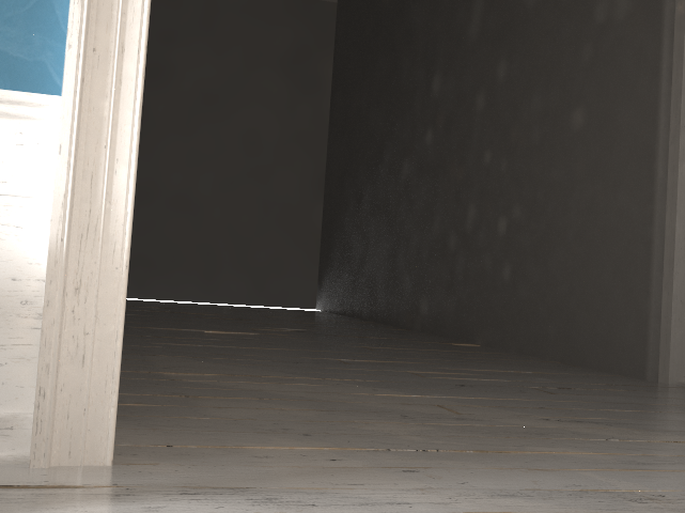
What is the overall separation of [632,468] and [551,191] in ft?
9.02

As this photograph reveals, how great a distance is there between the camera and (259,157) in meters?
7.80

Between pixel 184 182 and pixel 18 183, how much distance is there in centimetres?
615

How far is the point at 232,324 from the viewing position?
17.3ft

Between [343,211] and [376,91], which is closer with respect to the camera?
[376,91]

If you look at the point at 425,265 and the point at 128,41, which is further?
the point at 425,265

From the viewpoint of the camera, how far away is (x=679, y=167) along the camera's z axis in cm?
373

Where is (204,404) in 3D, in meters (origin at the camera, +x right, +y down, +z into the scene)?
(-0.33, 0.36, 2.28)

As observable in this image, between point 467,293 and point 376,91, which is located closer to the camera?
point 467,293

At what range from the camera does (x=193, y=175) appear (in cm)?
762

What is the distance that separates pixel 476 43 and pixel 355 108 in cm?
206

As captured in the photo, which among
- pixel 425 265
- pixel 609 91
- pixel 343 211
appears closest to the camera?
pixel 609 91

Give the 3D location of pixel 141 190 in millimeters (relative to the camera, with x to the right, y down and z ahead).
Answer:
(-1610, -527, 7491)

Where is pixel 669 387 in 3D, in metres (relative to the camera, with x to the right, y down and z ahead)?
(1.21, 0.48, 3.60)

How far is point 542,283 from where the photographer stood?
14.9 ft

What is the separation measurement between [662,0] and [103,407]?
122 inches

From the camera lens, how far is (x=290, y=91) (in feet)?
25.8

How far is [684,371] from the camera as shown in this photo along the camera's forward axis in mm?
3737

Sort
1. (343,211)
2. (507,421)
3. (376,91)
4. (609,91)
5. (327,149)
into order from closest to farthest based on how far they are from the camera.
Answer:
(507,421), (609,91), (376,91), (343,211), (327,149)

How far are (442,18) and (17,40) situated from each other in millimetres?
4621

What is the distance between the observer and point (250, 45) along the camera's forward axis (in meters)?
7.76

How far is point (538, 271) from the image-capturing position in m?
4.59

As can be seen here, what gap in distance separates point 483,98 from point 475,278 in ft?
3.26
